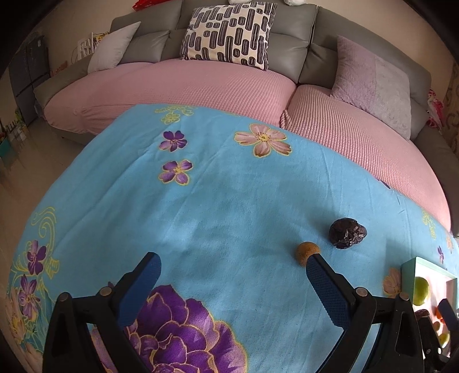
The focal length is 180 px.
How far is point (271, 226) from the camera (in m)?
0.18
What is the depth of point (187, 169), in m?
0.21
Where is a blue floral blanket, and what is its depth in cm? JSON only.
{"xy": [222, 193], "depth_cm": 19.6}
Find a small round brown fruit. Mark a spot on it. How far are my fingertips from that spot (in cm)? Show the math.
Where the fingertips would meet: at (232, 248), depth ≈ 13.1 cm
Small round brown fruit: at (305, 249), depth ≈ 15.4 cm
Ahead = object depth - fingertip depth = 15.4 - 13.1 = 2.3 cm
Right of the fingertips ≈ 6.9 cm
Down from the fingertips ≈ 1.0 cm
Distance = √(ahead² + right² + down²) = √(2.3² + 6.9² + 1.0²) = 7.3 cm
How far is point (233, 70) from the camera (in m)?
0.48
